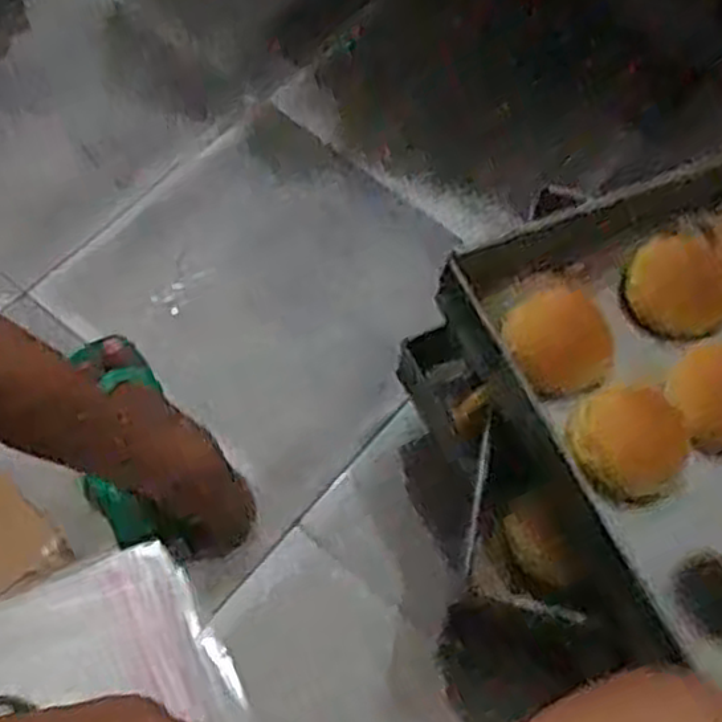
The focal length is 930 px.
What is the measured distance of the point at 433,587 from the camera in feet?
3.024

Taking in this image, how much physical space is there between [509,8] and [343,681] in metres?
0.798

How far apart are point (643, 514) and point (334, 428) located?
0.381m

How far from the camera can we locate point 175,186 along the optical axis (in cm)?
116.0

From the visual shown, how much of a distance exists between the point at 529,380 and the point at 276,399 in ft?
1.240

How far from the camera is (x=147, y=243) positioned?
1117mm

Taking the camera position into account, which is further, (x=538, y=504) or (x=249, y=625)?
(x=249, y=625)

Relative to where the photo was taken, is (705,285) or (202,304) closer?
(705,285)

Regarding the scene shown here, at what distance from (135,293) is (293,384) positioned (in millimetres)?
216

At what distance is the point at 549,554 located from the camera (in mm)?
778

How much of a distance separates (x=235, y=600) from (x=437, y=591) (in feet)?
0.665

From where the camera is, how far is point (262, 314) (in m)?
1.105

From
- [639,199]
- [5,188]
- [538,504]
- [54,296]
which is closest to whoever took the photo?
[538,504]

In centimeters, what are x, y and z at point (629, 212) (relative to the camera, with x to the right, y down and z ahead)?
(24.6, -13.5, 87.5)

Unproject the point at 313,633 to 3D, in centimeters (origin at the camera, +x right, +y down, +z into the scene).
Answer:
(-4.7, 27.0, 90.8)

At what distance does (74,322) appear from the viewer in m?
1.040

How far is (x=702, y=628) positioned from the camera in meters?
0.743

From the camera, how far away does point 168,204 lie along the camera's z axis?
3.763ft

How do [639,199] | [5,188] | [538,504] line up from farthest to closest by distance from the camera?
[5,188]
[639,199]
[538,504]

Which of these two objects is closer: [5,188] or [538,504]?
[538,504]

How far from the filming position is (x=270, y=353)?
3.600 ft

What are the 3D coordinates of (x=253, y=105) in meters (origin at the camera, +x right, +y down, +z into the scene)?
(-0.137, -0.325, 1.194)

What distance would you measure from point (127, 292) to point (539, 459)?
54.5 centimetres
